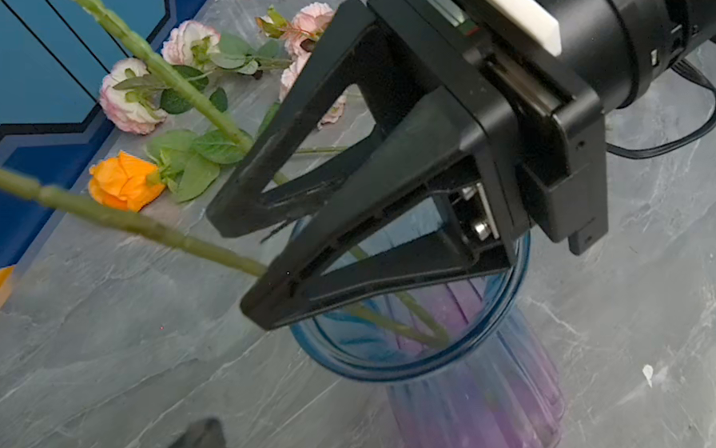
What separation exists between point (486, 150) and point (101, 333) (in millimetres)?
492

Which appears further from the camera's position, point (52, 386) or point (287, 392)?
point (52, 386)

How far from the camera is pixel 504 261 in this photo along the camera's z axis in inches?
6.70

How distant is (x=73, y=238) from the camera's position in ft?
2.071

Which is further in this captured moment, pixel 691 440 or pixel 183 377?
pixel 183 377

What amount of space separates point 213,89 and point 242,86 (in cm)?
3.5

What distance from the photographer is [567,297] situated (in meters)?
0.407

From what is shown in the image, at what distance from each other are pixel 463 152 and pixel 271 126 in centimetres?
6.9

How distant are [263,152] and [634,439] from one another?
31.0 cm

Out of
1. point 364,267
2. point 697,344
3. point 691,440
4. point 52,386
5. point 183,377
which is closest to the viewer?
point 364,267

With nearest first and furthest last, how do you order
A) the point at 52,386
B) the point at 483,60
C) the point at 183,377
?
the point at 483,60 < the point at 183,377 < the point at 52,386

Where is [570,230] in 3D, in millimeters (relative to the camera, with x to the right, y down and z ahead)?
(64, 2, 156)

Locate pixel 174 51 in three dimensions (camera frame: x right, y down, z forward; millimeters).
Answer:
(-206, -194, 684)

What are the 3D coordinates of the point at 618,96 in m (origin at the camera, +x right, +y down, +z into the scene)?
(0.084, -0.038, 0.157)

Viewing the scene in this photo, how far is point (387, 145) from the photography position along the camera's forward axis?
14.7 centimetres

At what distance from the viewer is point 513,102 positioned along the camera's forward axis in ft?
0.461

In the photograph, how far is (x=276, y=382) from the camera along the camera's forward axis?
1.523 ft

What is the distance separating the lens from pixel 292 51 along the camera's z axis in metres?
0.645

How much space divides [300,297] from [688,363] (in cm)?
31.5

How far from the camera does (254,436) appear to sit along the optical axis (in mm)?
447

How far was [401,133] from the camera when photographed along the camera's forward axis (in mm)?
145

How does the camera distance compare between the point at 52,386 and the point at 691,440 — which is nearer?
the point at 691,440

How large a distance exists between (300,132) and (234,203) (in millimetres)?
29
